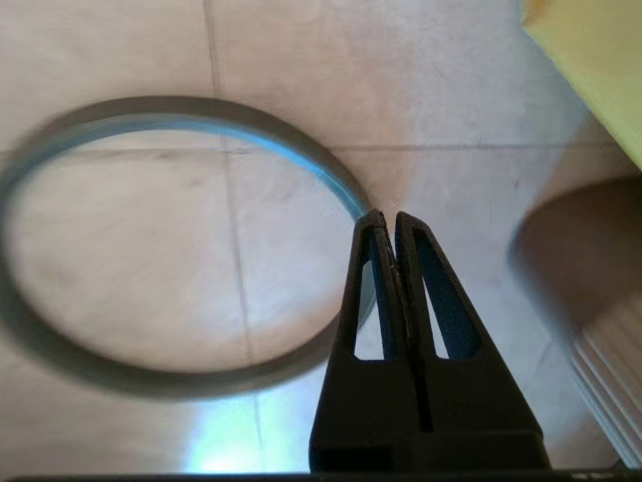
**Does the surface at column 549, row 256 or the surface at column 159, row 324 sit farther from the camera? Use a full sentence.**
Checking the surface at column 549, row 256 against the surface at column 159, row 324, the farther from the camera turns out to be the surface at column 159, row 324.

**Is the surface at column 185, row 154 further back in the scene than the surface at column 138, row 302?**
No.

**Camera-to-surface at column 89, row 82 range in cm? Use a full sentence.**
Along the camera's viewing axis, the surface at column 89, row 82 is 22.2 cm out.

